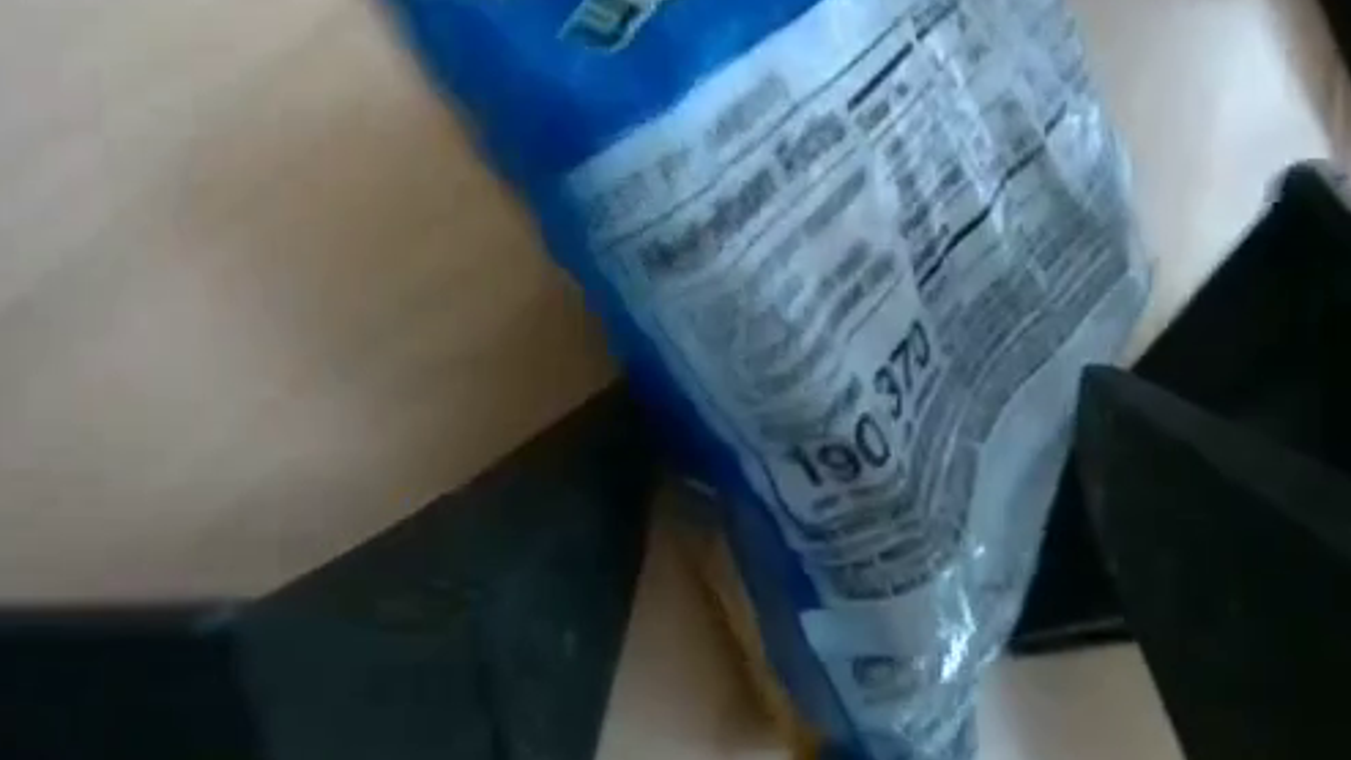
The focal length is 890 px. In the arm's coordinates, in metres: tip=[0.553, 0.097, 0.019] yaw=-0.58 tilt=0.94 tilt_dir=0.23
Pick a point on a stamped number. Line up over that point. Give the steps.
Stamped number: pixel (873, 438)
Spot straight below the gripper: (725, 440)
Offset right in the image ~ -0.008 m (measured in the arm's xy plane; from this camera angle, the point appears right of the landing spot)
Offset up in the image ~ -0.002 m
Image right, in the arm's axes = (cos(yaw), sin(yaw)) = (cos(-0.58), sin(-0.58)) = (0.836, -0.548)
Image up, in the arm's axes = (-sin(yaw), cos(yaw)) = (0.548, 0.836)
Move = offset right * image right + offset up * image up = -0.008 * (0.836, -0.548) + (-0.002) * (0.548, 0.836) = (-0.008, 0.003) m
New position = tip + move = (0.553, 0.097) + (-0.008, 0.003) = (0.545, 0.100) m
Length of the move = sqrt((-0.008)**2 + 0.003**2) = 0.009 m
Lined up to begin with (within 0.02 m)? 0.009 < 0.02, so yes
